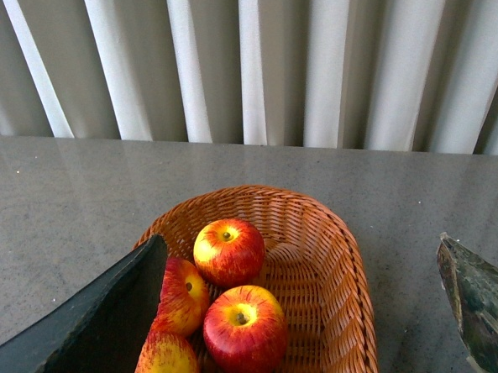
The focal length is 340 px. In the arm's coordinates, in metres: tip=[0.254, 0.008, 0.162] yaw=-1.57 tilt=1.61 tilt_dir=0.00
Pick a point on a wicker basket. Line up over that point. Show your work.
Wicker basket: pixel (312, 271)
Where the gripper would land: below the image
Error right in the image ≈ 0.049 m
Error up in the image ≈ 0.209 m
Image right, in the arm's axes = (cos(yaw), sin(yaw)) = (cos(-1.57), sin(-1.57)) = (0.001, -1.000)
Image up, in the arm's axes = (-sin(yaw), cos(yaw)) = (1.000, 0.001)
Move = error right * image right + error up * image up = 0.049 * (0.001, -1.000) + 0.209 * (1.000, 0.001) = (0.209, -0.049) m
Target = tip + move = (0.254, 0.008) + (0.209, -0.049) = (0.463, -0.041) m
Distance to move = sqrt(0.209^2 + (-0.049)^2) = 0.215 m
Already lined up (within 0.02 m)? 0.215 >= 0.02, so no
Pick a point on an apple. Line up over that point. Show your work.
Apple: pixel (245, 324)
Where the gripper would land: below the image
Error right in the image ≈ -0.022 m
Error up in the image ≈ 0.097 m
Image right, in the arm's axes = (cos(yaw), sin(yaw)) = (cos(-1.57), sin(-1.57)) = (0.001, -1.000)
Image up, in the arm's axes = (-sin(yaw), cos(yaw)) = (1.000, 0.001)
Move = error right * image right + error up * image up = -0.022 * (0.001, -1.000) + 0.097 * (1.000, 0.001) = (0.097, 0.022) m
Target = tip + move = (0.254, 0.008) + (0.097, 0.022) = (0.351, 0.030) m
Distance to move = sqrt(0.097^2 + 0.022^2) = 0.099 m
Already lined up (within 0.02 m)? 0.099 >= 0.02, so no
